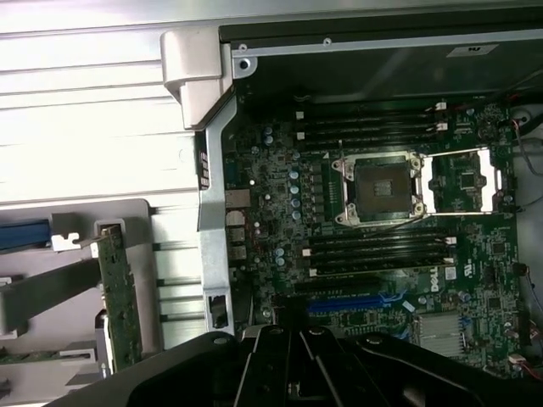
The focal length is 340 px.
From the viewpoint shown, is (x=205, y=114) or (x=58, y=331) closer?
(x=205, y=114)

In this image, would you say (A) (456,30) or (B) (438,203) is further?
(B) (438,203)

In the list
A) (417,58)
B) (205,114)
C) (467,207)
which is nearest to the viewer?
(205,114)

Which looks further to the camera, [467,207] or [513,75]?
[467,207]

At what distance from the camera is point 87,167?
363 millimetres

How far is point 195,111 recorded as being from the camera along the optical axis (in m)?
0.199

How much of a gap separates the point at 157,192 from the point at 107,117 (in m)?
0.098

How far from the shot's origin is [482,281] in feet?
1.158

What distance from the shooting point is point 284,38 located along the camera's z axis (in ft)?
0.640

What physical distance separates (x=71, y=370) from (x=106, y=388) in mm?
364

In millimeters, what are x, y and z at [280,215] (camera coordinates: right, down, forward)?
(10, 8, 347)

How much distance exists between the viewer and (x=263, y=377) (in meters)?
0.079

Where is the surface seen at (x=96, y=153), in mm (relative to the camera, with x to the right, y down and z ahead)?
(-190, -60, 362)

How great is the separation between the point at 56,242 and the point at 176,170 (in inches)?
5.92

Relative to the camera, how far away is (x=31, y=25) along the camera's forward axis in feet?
1.174

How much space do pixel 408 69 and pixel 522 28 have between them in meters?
0.080

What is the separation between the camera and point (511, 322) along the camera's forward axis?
355 mm

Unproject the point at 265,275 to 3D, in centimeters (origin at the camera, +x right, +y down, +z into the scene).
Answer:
(-0.5, 7.1, 34.9)

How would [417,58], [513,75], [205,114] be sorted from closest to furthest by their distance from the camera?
[205,114]
[417,58]
[513,75]

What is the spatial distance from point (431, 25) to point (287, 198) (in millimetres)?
196

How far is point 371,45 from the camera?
0.649ft

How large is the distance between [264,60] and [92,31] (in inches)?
10.45

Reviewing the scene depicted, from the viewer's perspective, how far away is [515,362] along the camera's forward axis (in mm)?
352
